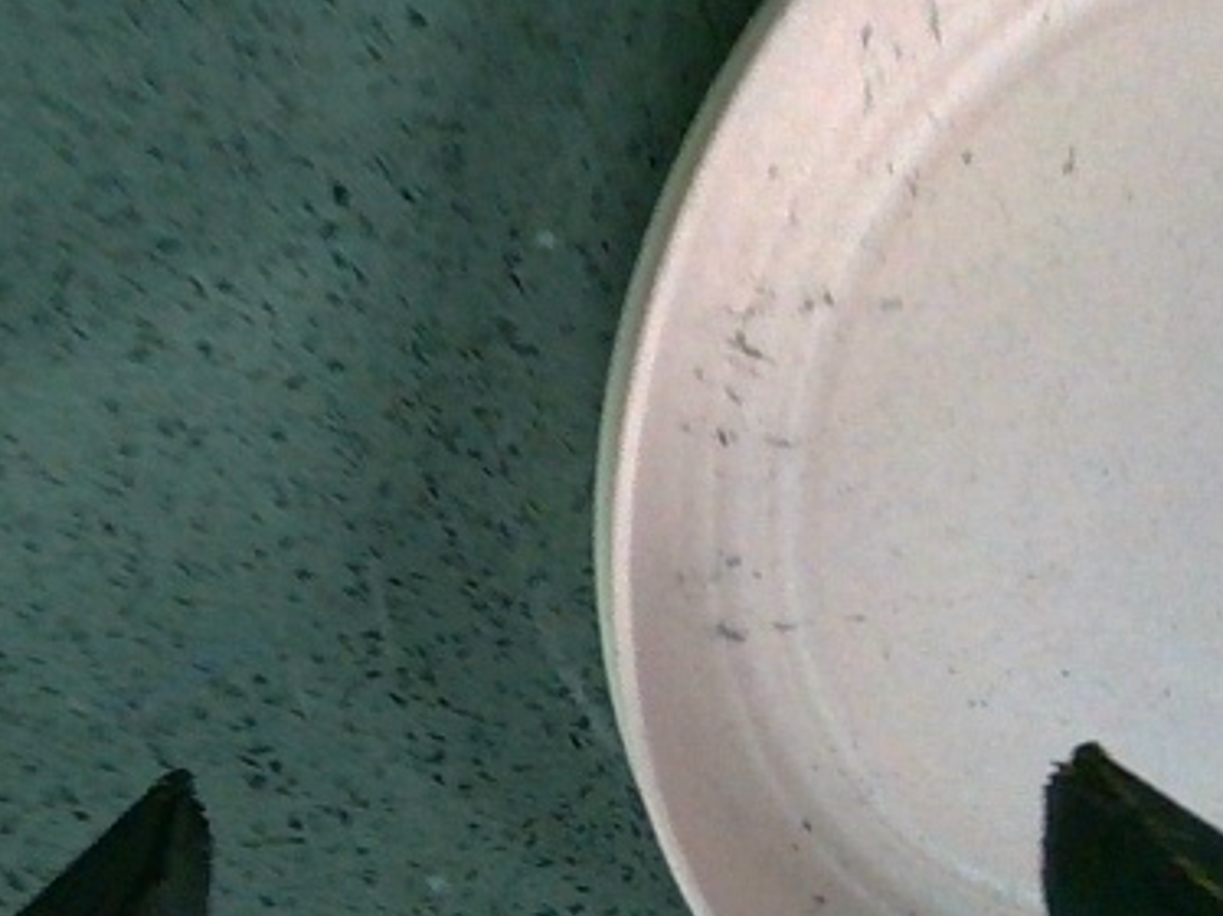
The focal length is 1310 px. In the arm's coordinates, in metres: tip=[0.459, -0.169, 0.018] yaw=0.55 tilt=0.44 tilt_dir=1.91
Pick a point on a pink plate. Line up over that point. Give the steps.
Pink plate: pixel (1152, 381)
Spot straight below the gripper: (482, 602)
Gap right in the image ≈ 0.105 m
Gap up in the image ≈ 0.037 m
Image right, in the arm's axes = (cos(yaw), sin(yaw)) = (cos(0.55), sin(0.55)) = (0.853, 0.523)
Image up, in the arm's axes = (-sin(yaw), cos(yaw)) = (-0.523, 0.853)
Move = gap right · image right + gap up · image up = 0.105 · (0.853, 0.523) + 0.037 · (-0.523, 0.853) = (0.070, 0.086) m
Goal = tip + move = (0.459, -0.169) + (0.070, 0.086) = (0.529, -0.083) m
Length of the move = √(0.070² + 0.086²) = 0.111 m
Lined up to begin with (within 0.02 m)? 0.111 ≥ 0.02, so no
